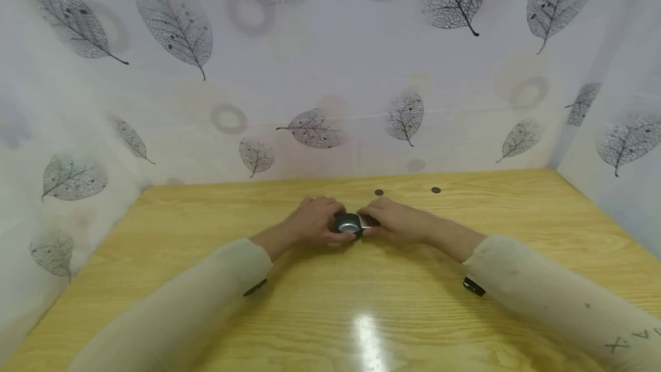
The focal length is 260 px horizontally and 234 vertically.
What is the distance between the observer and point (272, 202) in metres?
0.587

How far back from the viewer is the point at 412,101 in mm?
514

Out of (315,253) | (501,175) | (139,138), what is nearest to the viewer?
(315,253)

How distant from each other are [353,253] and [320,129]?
284 millimetres

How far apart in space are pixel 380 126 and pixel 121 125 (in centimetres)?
52.3

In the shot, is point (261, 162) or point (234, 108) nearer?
point (234, 108)

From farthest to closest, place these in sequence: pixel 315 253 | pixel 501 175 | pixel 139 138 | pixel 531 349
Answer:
pixel 501 175
pixel 139 138
pixel 315 253
pixel 531 349

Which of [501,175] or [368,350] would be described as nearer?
[368,350]

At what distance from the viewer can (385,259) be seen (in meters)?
0.460

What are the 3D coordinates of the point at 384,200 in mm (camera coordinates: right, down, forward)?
(97, 29, 477)

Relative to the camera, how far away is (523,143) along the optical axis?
58.2cm

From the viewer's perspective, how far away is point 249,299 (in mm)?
415

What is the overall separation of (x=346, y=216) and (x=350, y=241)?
6.9 cm

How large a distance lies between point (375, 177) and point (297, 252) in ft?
0.928

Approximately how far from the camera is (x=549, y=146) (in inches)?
23.05

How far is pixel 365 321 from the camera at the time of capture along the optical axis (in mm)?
377

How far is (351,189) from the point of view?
0.609 meters

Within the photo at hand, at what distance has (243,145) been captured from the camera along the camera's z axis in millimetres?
574

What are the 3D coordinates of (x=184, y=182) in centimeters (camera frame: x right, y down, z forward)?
(-35.2, -0.9, 63.7)

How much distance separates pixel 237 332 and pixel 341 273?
0.180 metres

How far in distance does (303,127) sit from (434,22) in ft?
0.969

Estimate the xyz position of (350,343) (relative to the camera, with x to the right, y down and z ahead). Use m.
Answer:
(0.027, 0.239, 0.358)

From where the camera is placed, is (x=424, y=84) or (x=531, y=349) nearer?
(x=531, y=349)
